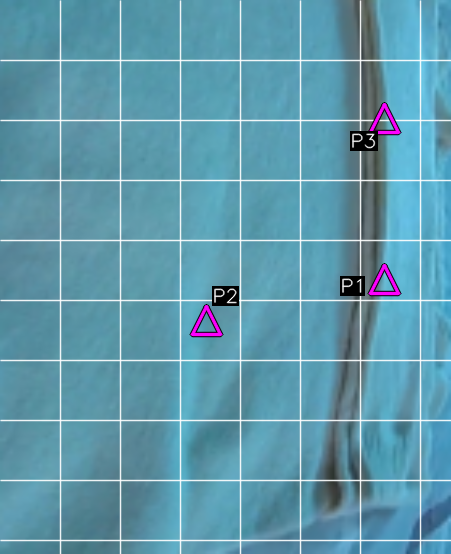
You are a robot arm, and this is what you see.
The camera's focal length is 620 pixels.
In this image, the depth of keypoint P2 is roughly 24 cm.
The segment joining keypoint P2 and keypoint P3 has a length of 18 cm.
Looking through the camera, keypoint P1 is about 34 cm away.
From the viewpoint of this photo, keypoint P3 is 34 cm away.
